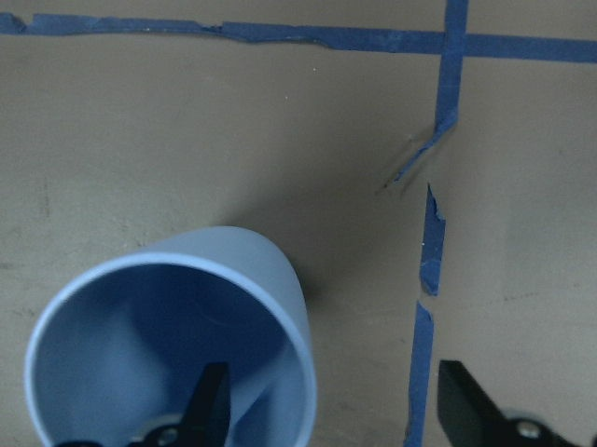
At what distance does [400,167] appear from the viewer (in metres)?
0.203

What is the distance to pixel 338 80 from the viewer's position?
0.198 m

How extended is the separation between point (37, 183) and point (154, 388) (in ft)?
0.410

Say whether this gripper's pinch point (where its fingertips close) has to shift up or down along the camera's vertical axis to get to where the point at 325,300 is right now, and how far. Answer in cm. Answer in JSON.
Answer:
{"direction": "up", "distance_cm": 2.0}

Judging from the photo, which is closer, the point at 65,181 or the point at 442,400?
the point at 442,400

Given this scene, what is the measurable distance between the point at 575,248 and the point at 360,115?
0.398ft

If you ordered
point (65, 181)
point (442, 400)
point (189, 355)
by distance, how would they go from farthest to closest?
1. point (65, 181)
2. point (189, 355)
3. point (442, 400)

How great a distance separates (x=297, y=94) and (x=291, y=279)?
0.090 m

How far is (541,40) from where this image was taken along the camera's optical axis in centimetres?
19.2

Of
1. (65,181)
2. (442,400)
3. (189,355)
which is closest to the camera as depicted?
(442,400)

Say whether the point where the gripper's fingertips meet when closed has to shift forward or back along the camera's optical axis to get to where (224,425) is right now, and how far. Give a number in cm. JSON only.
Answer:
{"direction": "back", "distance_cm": 1.9}

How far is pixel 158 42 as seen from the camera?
19.8 centimetres

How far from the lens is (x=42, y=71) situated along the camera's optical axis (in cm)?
20.2

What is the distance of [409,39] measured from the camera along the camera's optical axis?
0.194m

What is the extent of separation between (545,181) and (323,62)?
0.118 metres

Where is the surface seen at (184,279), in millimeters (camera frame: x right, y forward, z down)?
(-57, 205, 28)

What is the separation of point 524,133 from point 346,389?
153 mm

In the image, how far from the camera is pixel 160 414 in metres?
0.163

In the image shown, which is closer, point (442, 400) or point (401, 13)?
point (442, 400)

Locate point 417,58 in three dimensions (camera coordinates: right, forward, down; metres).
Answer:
(0.051, 0.195, -0.074)

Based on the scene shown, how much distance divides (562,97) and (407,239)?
9.6cm

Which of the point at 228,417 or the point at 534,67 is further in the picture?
the point at 534,67

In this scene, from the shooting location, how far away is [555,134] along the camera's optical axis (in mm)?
199

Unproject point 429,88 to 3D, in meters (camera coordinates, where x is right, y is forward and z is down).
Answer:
(0.057, 0.197, -0.060)

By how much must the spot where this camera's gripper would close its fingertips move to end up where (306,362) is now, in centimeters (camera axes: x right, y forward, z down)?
(-1.0, -3.7, -2.0)

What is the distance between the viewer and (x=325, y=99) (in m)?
0.199

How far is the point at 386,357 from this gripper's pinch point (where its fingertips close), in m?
0.067
